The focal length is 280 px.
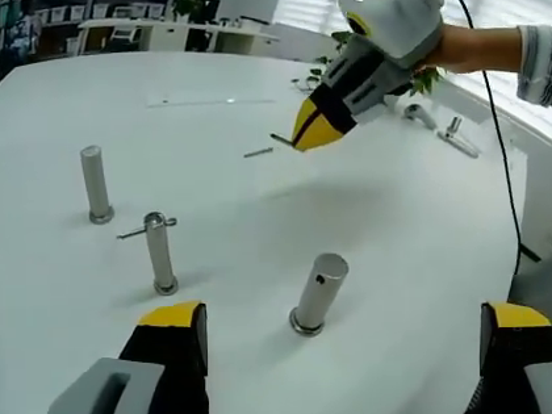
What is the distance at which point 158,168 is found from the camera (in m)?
0.30

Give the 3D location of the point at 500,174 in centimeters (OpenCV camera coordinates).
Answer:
(65.7, -8.9, 62.8)

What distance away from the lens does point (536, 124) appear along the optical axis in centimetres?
141.4

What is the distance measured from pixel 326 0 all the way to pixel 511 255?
3725mm

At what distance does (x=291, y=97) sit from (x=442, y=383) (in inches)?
25.79

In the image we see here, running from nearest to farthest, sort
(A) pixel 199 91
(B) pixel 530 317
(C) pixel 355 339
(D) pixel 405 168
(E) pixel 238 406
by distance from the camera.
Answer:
(B) pixel 530 317 < (E) pixel 238 406 < (C) pixel 355 339 < (D) pixel 405 168 < (A) pixel 199 91

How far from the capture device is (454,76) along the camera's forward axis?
187.3 centimetres

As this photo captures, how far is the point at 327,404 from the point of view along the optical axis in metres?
0.14

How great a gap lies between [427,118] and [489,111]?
1588 millimetres

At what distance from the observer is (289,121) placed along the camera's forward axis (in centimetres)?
51.2

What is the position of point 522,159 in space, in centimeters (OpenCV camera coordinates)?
(123.5, -22.6, 99.2)

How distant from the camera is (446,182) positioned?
0.46 metres

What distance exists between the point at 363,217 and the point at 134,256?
0.796 feet

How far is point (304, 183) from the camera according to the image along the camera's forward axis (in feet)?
1.13

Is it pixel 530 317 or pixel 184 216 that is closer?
pixel 530 317

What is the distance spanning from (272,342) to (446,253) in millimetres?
232

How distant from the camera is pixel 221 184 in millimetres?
306

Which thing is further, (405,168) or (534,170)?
(534,170)

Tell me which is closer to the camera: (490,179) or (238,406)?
(238,406)

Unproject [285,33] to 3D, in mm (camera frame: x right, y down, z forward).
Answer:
(27, -2498, 3505)

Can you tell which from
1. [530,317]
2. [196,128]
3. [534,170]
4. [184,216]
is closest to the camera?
[530,317]

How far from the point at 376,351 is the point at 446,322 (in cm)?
8.1

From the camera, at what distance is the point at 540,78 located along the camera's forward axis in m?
0.15
